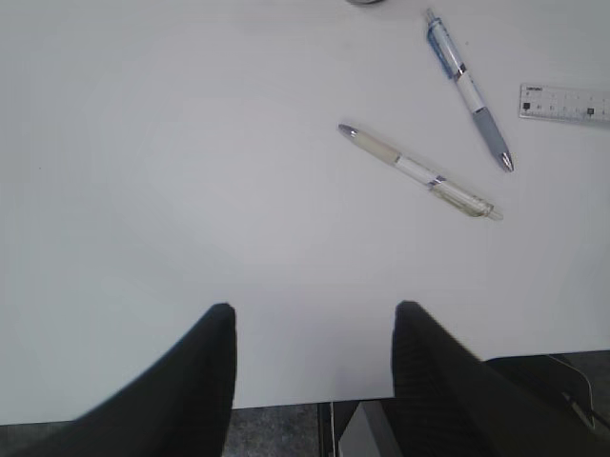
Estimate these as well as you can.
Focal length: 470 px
Prompt: Give me the range from the camera to the cream pen at pixel (419, 171).
(A) 14.6 in
(B) 6.7 in
(C) 3.0 in
Response: A

Prompt: Give me the range from the camera to the point at (370, 255).
(A) 7.8 in
(B) 14.7 in
Response: B

Prompt: Give me the range from the camera to the point at (86, 343).
(A) 20.9 in
(B) 9.9 in
(C) 14.3 in
Response: C

Prompt: Give me the range from the camera to the blue pen at pixel (466, 90).
(A) 15.0 in
(B) 9.8 in
Response: A

